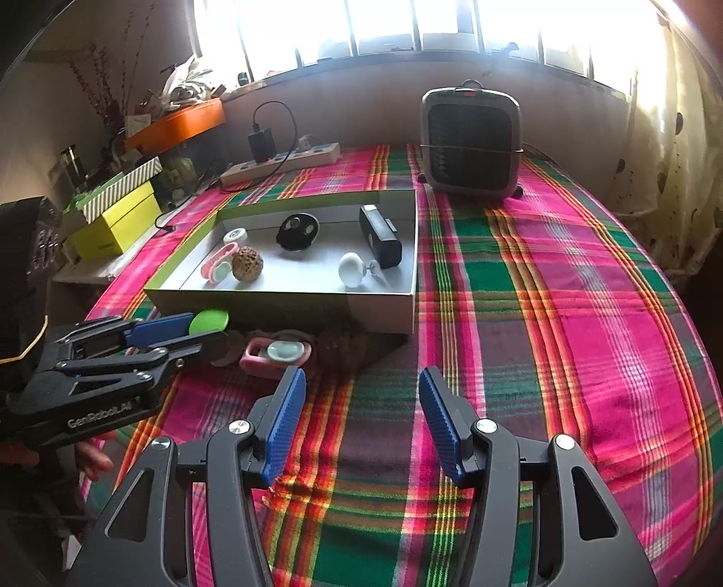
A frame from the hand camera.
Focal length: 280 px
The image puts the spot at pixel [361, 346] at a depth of 160 mm.
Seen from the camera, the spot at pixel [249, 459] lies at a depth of 67 mm.
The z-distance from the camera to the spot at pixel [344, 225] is 282 mm.
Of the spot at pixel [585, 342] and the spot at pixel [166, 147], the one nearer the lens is the spot at pixel [585, 342].
